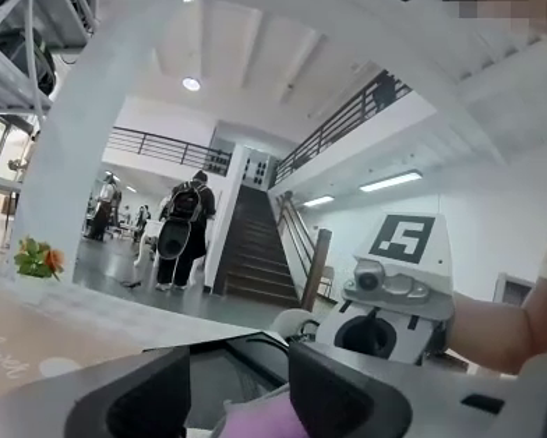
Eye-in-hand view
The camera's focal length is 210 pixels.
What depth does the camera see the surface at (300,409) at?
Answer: 8.5 centimetres.
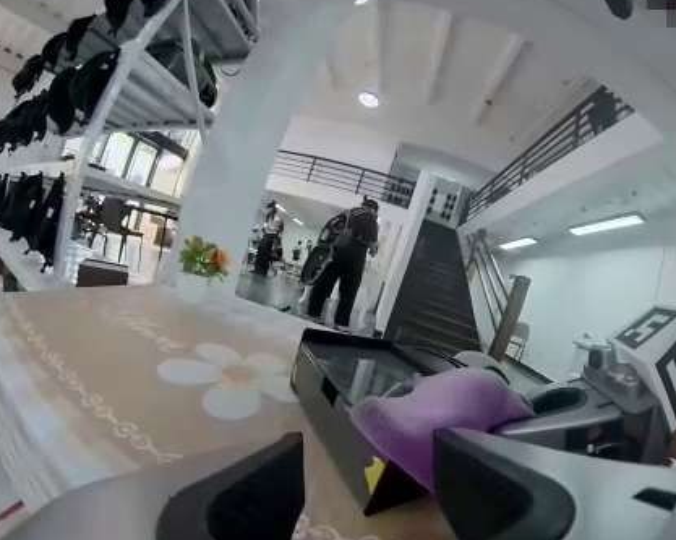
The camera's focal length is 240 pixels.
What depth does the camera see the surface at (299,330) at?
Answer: 56.4 centimetres.
